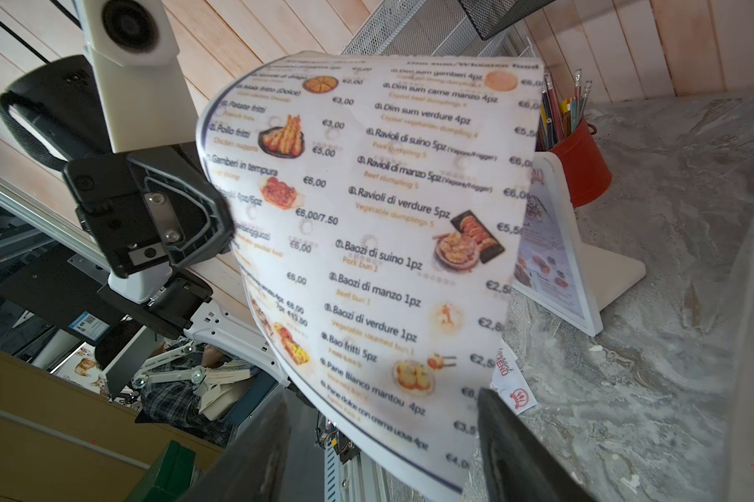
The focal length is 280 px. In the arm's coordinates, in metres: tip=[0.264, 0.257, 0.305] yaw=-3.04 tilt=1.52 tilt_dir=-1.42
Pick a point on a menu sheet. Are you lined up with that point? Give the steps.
Menu sheet: at (367, 159)
Where the gripper would land if lowered vertically: (403, 417)
Gap right in the image ~ 0.038 m, ignoring height (the point only appears left of the landing spot because of the viewpoint)
Gap up in the image ~ 0.048 m
Image right, in the arm's axes = (cos(yaw), sin(yaw)) = (cos(-3.04), sin(-3.04)) = (-0.995, -0.101)
Image up, in the arm's axes = (-sin(yaw), cos(yaw)) = (0.101, -0.995)
Move = gap right * image right + gap up * image up = 0.038 * (-0.995, -0.101) + 0.048 * (0.101, -0.995) = (-0.033, -0.052) m
Goal = tip + move = (0.264, 0.257) + (-0.033, -0.052) = (0.231, 0.205) m
Length of the move = sqrt((-0.033)**2 + (-0.052)**2) = 0.062 m
Lined up (within 0.02 m)? 0.062 >= 0.02, so no
